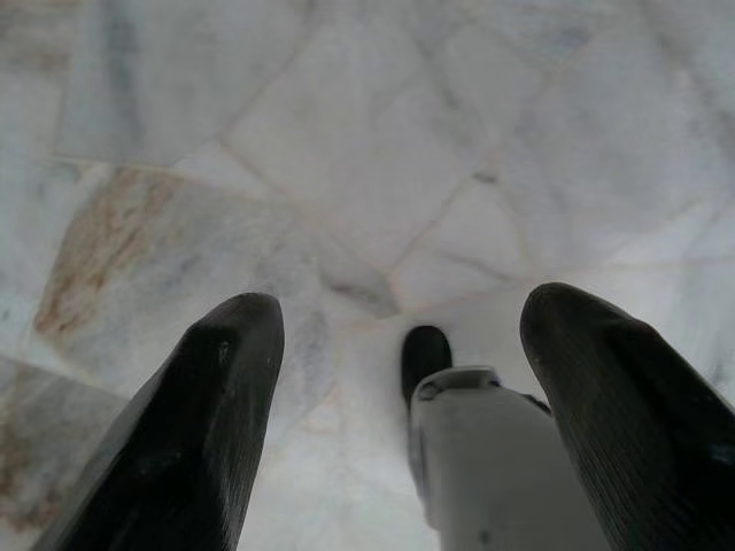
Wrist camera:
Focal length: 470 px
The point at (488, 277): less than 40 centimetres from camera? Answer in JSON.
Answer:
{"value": false}
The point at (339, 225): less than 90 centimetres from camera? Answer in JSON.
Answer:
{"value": true}
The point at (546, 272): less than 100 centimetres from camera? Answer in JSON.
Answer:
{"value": true}
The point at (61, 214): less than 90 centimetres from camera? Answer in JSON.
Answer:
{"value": true}
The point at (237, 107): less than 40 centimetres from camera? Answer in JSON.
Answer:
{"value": false}
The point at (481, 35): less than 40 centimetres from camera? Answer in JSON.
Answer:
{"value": false}
